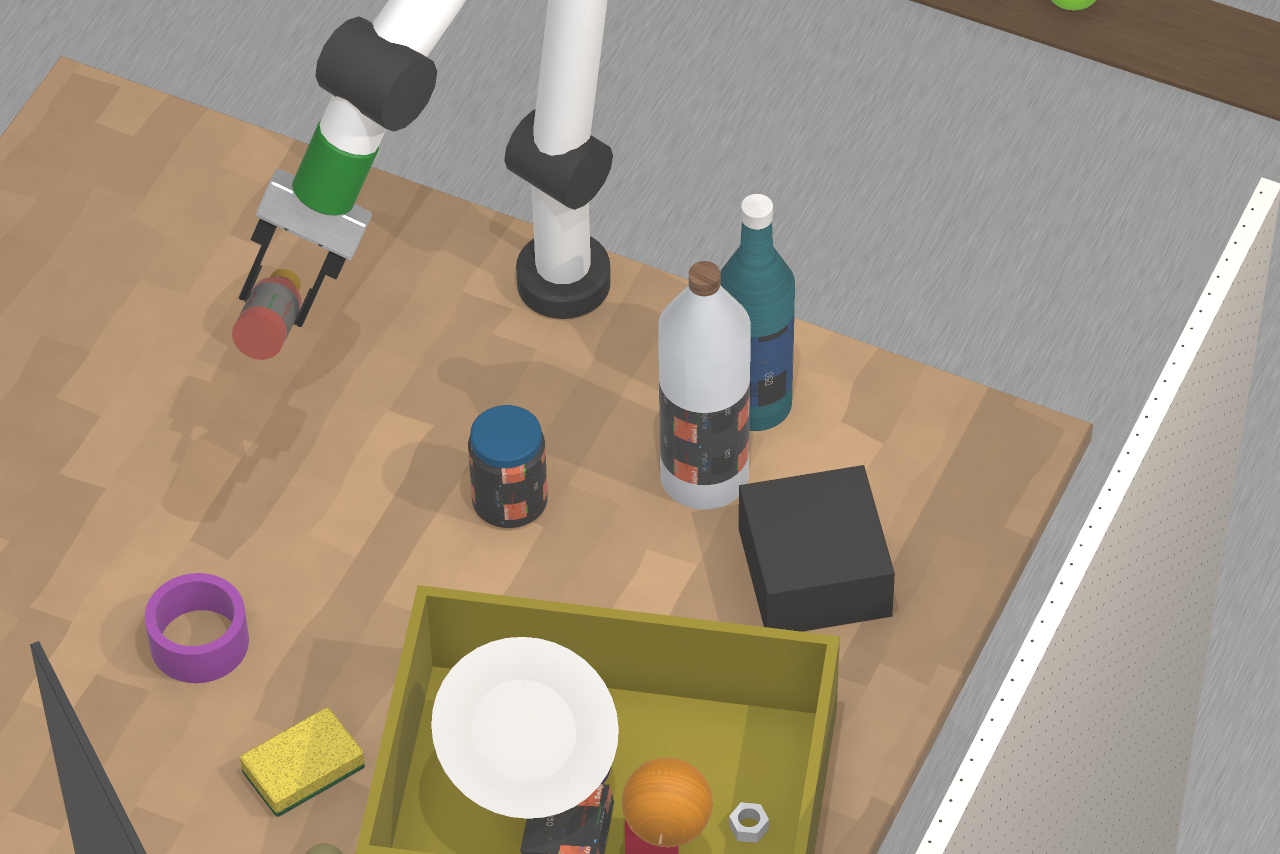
If I'm looking through this camera, how far away is the nut located at x=749, y=831? Use feet. Round it. Answer: 13 feet
Compute the depth of the bottle located at x=704, y=392 in camera coordinates. Use feet. Round it. Answer: 14 feet
Camera distance of the point at x=1279, y=136? Use feet. Round it. Answer: 19 feet
How far do you reckon the nut located at x=749, y=831 is from the point at x=1188, y=107? Use feet. Round it. Answer: 7 feet
The point at x=625, y=605 is less than 23 feet from camera, true? Reply YES or NO. Answer: YES
